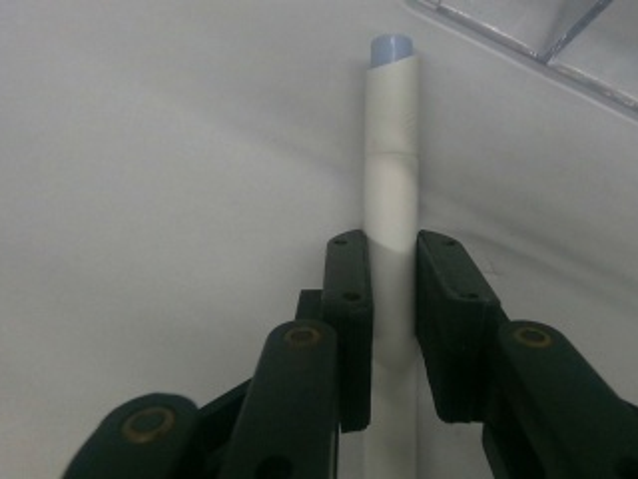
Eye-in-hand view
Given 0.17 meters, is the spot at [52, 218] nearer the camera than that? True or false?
true
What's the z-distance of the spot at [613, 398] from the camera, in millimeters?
about 52 millimeters
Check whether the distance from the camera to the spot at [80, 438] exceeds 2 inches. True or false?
true
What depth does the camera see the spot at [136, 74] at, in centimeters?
about 11.5 centimeters
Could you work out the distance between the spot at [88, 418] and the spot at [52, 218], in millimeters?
about 52 millimeters
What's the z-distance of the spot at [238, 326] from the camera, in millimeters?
about 112 millimeters
